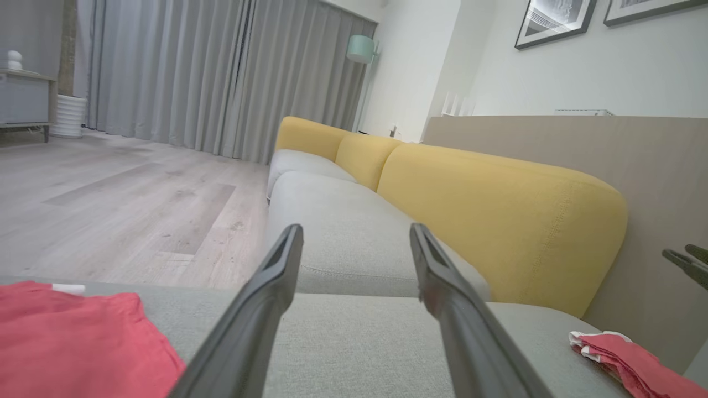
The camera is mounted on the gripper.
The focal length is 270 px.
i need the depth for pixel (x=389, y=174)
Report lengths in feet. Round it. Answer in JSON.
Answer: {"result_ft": 5}
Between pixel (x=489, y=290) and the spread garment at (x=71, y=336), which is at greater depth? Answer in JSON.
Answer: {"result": "pixel (x=489, y=290)"}
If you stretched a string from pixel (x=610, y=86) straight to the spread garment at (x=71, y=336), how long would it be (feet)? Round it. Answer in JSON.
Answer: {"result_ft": 5}
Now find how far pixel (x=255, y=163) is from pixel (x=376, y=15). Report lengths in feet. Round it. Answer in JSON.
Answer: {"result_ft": 8}
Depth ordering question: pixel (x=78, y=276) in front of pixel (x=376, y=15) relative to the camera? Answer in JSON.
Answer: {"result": true}
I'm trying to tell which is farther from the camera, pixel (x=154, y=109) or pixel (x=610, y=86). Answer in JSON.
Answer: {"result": "pixel (x=154, y=109)"}
